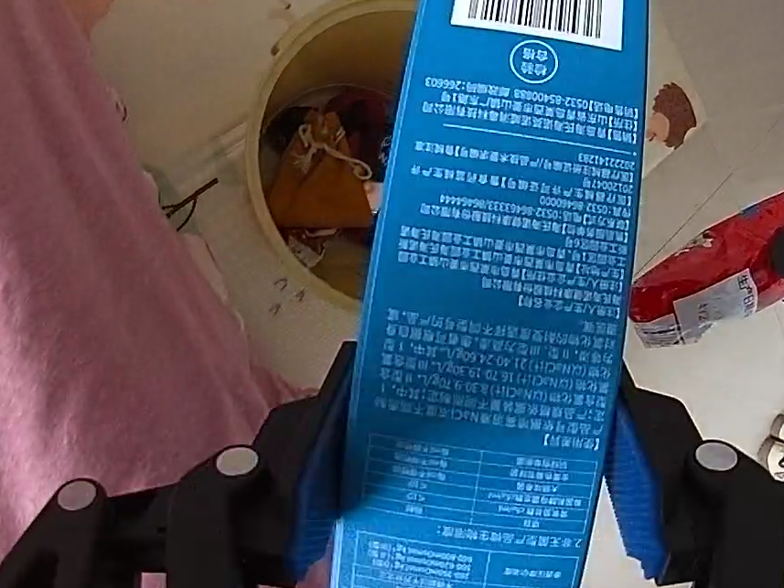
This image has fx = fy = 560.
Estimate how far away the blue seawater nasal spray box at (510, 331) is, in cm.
9.8
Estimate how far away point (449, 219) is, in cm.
9.8
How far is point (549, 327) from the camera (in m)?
0.095
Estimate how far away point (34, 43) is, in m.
0.209
